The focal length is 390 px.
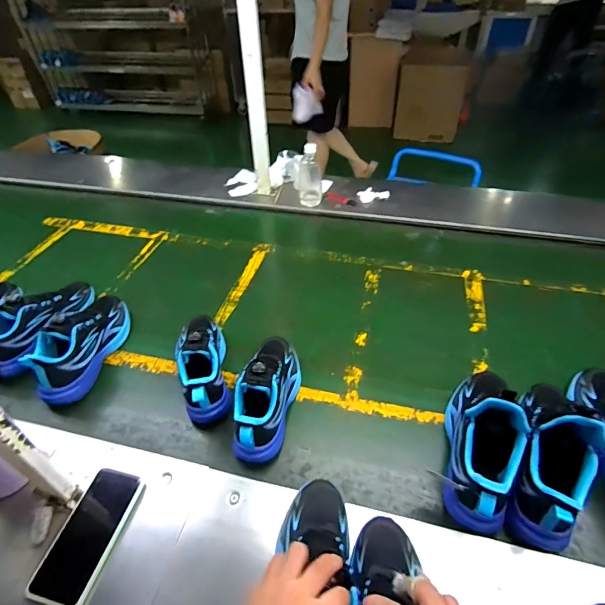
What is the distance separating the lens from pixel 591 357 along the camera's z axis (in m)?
0.721

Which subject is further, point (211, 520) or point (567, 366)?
point (567, 366)

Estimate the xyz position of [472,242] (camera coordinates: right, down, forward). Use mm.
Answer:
(458, -163, 1056)

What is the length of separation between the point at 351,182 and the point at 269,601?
44.71 inches

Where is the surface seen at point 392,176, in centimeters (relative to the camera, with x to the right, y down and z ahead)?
(40.1, -56.2, 174.1)

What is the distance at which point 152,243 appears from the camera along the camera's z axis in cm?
106.4

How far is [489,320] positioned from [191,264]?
2.323ft

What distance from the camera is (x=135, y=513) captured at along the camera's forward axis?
21.53 inches

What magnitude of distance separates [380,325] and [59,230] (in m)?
0.941

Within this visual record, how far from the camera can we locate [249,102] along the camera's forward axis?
1.033m

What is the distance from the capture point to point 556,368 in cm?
70.3

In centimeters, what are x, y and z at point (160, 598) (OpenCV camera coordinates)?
(-17.2, 35.9, 47.6)

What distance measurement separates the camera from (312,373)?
0.737m

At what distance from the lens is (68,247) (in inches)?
41.64

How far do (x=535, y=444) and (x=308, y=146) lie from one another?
887 millimetres

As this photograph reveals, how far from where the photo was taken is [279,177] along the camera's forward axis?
1.249 m

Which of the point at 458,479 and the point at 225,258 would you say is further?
the point at 225,258

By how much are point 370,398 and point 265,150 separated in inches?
31.52

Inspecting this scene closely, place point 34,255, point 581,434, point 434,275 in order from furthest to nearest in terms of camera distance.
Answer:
point 34,255 > point 434,275 > point 581,434

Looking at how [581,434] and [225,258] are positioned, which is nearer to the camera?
[581,434]

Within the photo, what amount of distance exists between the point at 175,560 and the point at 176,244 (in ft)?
2.505

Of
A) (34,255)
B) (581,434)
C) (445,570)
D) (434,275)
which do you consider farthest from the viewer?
(34,255)

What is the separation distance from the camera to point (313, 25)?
5.924 feet
